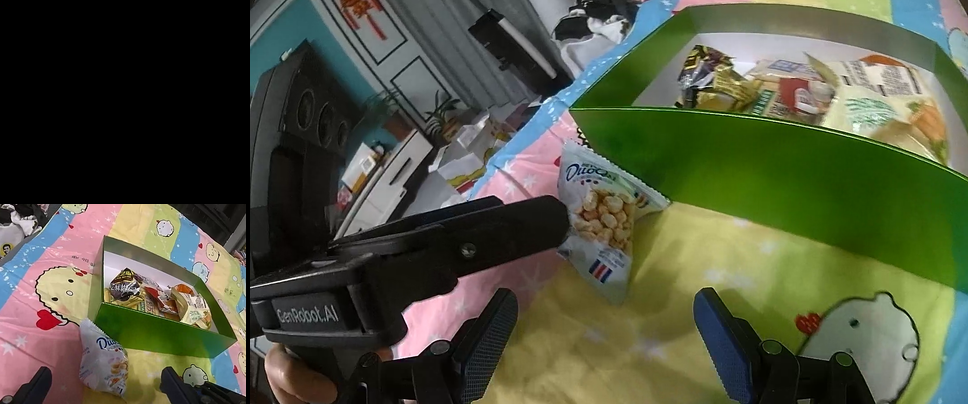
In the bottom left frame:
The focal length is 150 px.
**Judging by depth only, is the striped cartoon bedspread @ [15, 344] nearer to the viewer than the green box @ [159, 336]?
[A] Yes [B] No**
A

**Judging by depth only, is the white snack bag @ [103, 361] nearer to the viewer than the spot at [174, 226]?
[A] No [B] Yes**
B

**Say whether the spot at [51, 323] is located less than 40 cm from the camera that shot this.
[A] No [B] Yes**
B

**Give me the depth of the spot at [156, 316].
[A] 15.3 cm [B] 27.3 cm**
A

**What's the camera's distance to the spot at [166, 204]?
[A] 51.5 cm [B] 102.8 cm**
A

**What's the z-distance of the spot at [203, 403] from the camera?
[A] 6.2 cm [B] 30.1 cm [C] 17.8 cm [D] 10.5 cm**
A

